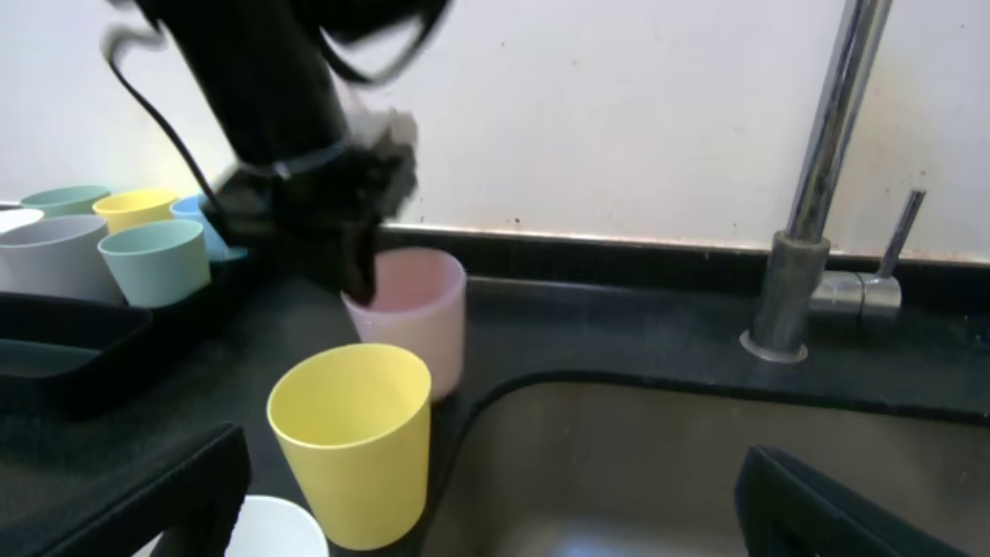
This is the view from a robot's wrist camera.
In reality, the yellow cup seen at (x=348, y=401) is 6.7 centimeters wide.
The green cup seen at (x=59, y=201) lies at roughly 53.6 centimeters from the camera.
Between the pink cup seen at (x=410, y=319) and the white cup seen at (x=50, y=254), the lens is nearest to the pink cup.
